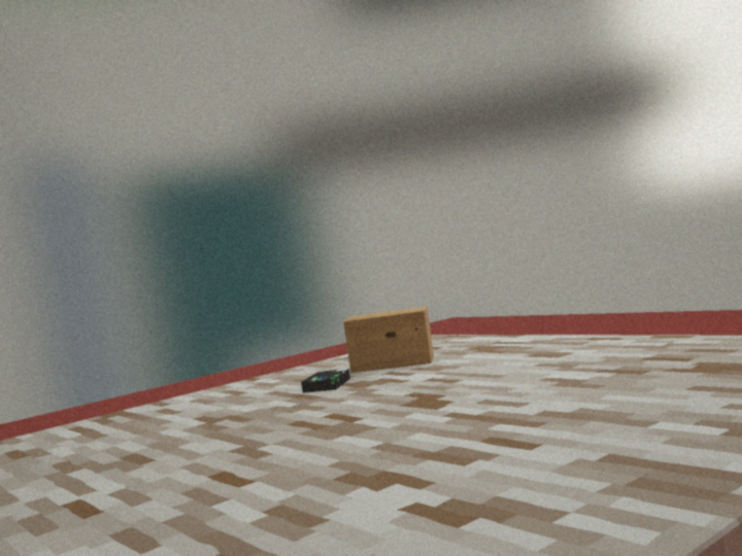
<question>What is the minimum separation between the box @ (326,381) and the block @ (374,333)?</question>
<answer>5 centimeters</answer>
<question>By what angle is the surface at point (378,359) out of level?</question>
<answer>90°</answer>
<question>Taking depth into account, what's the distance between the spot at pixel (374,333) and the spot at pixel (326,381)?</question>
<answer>14 centimeters</answer>
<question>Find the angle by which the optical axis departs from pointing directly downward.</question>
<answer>88°</answer>
